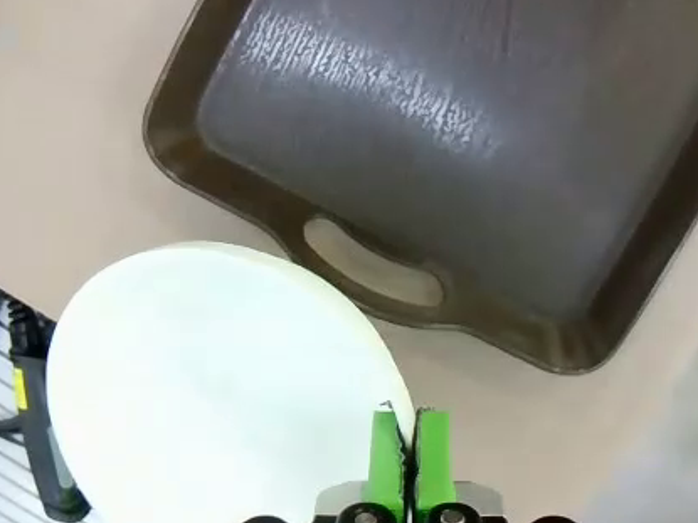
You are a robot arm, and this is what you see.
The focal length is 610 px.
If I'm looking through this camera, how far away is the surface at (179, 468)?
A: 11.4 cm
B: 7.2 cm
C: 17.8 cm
C
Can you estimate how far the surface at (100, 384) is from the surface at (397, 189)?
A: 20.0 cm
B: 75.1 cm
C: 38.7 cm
A
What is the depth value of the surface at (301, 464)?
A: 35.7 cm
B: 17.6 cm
B
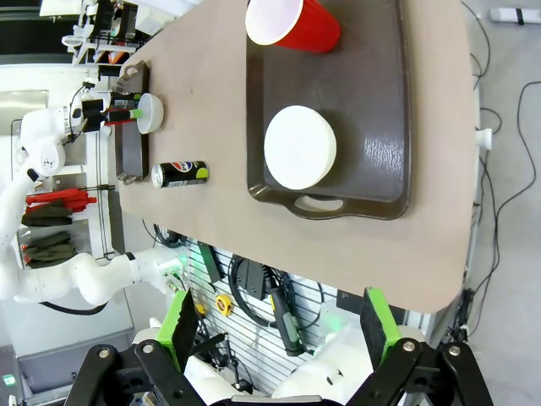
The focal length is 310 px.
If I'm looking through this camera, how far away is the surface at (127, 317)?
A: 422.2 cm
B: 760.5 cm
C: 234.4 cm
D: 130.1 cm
A
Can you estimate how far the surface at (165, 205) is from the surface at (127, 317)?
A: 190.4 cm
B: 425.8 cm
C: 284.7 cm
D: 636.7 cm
B
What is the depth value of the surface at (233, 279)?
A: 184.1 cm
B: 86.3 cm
B
